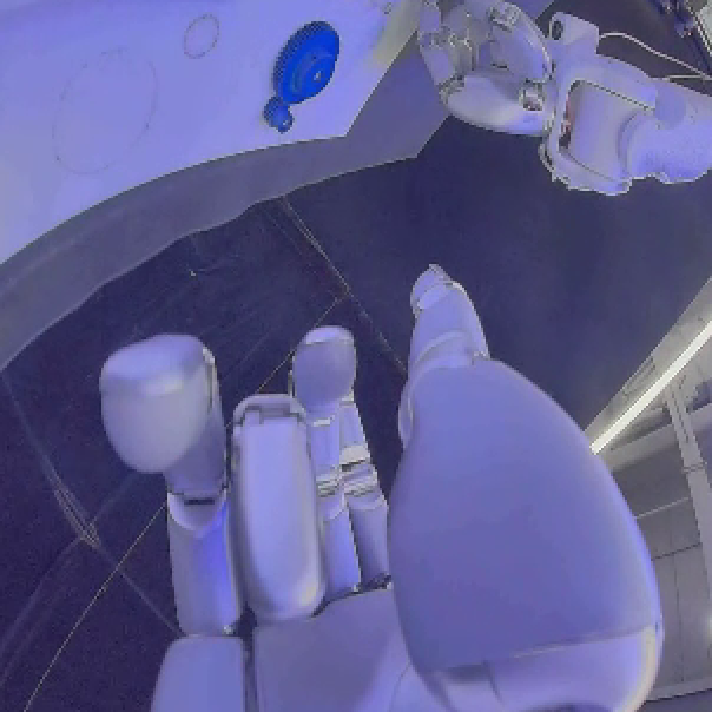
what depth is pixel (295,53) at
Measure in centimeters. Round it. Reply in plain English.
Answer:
In camera coordinates, pixel (295,53) has a depth of 21 cm.
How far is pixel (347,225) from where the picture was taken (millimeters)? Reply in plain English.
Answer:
The estimated depth of pixel (347,225) from the camera is 895 mm.
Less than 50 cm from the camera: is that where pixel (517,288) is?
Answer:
no
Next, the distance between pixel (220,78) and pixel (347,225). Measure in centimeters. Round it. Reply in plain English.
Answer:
Going straight from pixel (220,78) to pixel (347,225) covers 73 cm.
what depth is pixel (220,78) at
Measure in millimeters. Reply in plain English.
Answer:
The distance between the lens and pixel (220,78) is 188 mm.
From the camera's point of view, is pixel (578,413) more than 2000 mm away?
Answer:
no
